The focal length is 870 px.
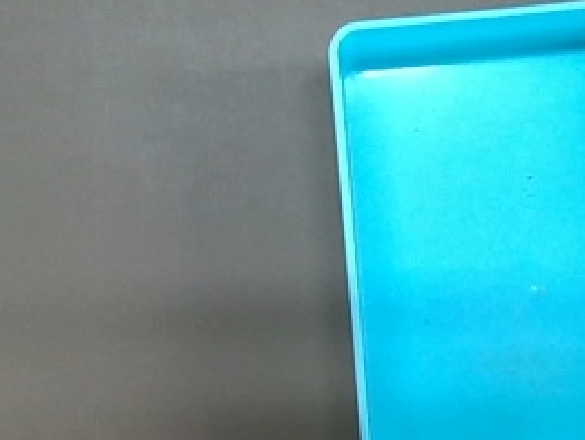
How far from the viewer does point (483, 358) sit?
1.777 feet

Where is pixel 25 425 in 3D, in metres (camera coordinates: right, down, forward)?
(-0.174, 0.134, 0.549)

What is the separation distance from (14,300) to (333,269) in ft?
0.67

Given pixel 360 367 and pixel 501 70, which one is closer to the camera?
pixel 360 367

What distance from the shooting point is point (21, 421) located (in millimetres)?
549

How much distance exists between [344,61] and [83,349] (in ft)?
0.79

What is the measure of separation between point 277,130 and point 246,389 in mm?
164

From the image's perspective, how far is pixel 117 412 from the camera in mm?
547

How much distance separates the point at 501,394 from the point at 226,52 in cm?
27.2

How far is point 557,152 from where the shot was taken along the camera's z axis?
53.1 cm

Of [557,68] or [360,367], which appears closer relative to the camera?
[360,367]

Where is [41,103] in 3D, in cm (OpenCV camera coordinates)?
(-15.5, -7.1, 53.4)

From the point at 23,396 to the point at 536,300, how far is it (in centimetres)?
33.2

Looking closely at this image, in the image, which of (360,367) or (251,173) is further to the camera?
(251,173)

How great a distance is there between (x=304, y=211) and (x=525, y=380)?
17.6 centimetres

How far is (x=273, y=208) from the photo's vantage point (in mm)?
537

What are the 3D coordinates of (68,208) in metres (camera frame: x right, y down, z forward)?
(-0.140, -0.006, 0.538)

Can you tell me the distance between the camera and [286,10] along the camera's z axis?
20.77 inches

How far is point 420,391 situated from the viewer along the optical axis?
54.4 cm

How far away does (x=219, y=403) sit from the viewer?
0.55 m

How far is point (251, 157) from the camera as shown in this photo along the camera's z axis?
0.53 meters
